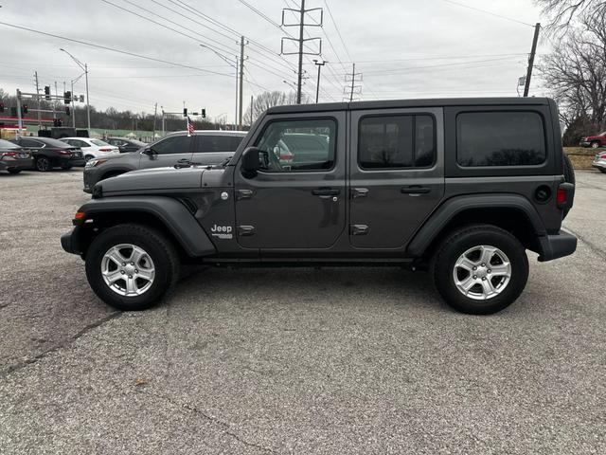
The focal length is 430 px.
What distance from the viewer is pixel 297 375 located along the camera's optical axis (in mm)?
2889

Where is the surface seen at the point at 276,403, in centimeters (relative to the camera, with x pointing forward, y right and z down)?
(259, -16, 106)

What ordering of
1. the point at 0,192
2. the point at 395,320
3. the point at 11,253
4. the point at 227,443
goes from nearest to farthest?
1. the point at 227,443
2. the point at 395,320
3. the point at 11,253
4. the point at 0,192

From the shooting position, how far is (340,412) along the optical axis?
8.23ft

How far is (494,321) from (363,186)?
64.6 inches

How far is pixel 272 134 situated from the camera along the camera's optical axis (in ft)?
12.9

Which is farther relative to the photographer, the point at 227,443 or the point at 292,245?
the point at 292,245

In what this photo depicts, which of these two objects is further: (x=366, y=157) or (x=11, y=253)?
(x=11, y=253)

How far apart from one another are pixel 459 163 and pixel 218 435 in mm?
2866

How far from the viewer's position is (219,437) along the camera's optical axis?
2.30m

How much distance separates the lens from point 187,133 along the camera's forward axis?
9.15 metres

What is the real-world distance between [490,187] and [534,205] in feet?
1.35

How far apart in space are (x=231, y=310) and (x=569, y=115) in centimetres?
6507

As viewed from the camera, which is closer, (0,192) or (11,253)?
(11,253)

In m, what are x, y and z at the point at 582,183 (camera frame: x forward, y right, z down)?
(16.92, 11.06, -1.74)

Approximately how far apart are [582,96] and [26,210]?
180 ft

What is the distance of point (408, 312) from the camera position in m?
3.91

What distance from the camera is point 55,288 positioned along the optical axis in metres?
4.48

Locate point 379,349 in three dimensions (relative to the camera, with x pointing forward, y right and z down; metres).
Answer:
(3.24, 0.58, 0.92)

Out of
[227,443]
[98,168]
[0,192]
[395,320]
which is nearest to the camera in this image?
[227,443]

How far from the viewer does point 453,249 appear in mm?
3729

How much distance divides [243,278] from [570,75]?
46.4 metres

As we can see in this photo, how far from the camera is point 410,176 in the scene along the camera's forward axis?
3766 millimetres
